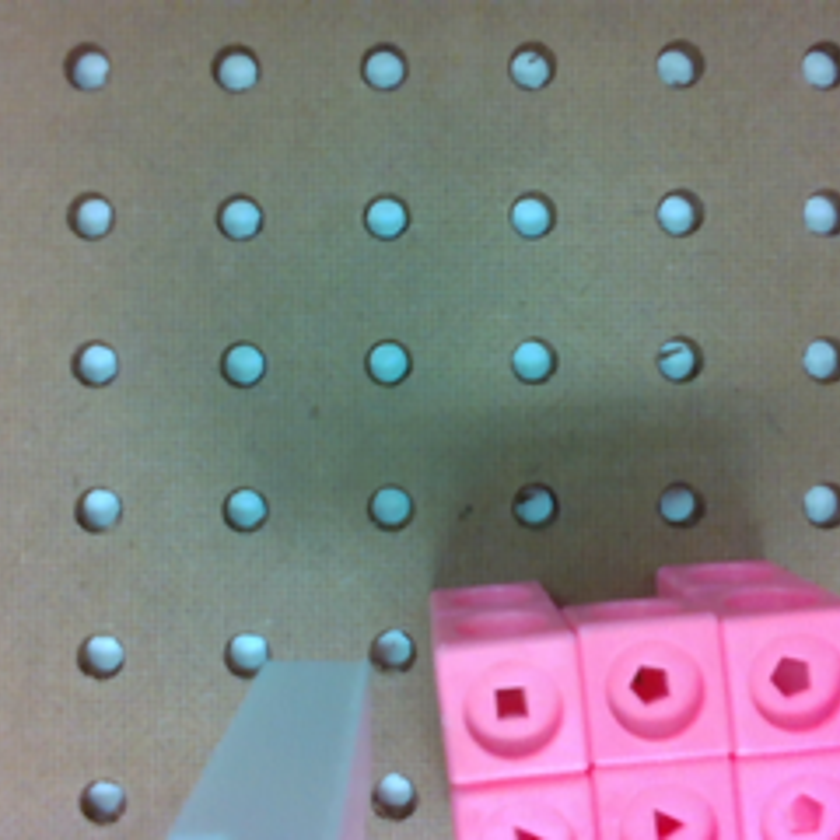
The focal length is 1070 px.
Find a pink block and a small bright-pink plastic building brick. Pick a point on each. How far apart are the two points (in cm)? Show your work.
Pink block: at (652, 656), depth ~ 14.9 cm
Small bright-pink plastic building brick: at (505, 663), depth ~ 14.8 cm
Difference in the image plane ~ 2.0 cm
Depth difference = 14.9 - 14.8 = 0.1 cm
Distance = sqrt(difference in the image plane**2 + depth difference**2) = sqrt(2.0**2 + 0.1**2) = 2.0 cm
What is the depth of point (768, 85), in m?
0.185
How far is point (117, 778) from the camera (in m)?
0.187
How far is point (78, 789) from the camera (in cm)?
18.7
